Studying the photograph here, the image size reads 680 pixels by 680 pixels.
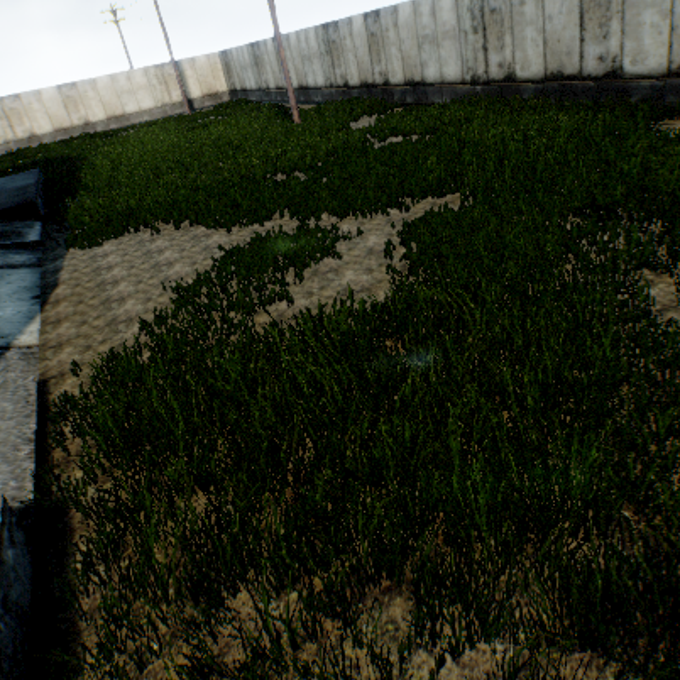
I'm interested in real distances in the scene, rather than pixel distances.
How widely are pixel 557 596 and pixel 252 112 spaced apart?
2930 centimetres

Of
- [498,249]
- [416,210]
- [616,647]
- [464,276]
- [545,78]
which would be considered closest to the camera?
[616,647]

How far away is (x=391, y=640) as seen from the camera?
10.9ft

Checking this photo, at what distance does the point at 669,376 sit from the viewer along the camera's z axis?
4672 millimetres

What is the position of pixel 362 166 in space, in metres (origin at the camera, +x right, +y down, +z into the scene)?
(0.54, -4.16, 12.52)

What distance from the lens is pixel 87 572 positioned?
396cm

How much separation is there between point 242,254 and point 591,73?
1105cm

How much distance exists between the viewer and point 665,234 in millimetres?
6948

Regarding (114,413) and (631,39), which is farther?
(631,39)

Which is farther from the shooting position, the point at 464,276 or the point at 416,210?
the point at 416,210

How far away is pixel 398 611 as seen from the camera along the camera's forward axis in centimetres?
347

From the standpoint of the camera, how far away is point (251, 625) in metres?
3.59

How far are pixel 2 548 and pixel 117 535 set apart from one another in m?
0.78

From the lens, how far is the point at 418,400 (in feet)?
15.1

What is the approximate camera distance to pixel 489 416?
160 inches

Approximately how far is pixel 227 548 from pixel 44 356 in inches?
211

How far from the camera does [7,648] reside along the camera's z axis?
3253mm

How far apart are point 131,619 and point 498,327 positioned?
3.92 metres

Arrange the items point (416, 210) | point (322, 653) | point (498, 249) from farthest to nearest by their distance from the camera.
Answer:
point (416, 210) > point (498, 249) > point (322, 653)

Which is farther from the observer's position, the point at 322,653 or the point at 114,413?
the point at 114,413

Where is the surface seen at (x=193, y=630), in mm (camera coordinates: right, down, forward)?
(-849, 1662, 3304)

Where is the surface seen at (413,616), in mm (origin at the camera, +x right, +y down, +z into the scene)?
(403, 1494, 3107)

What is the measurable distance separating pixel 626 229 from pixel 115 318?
24.5ft
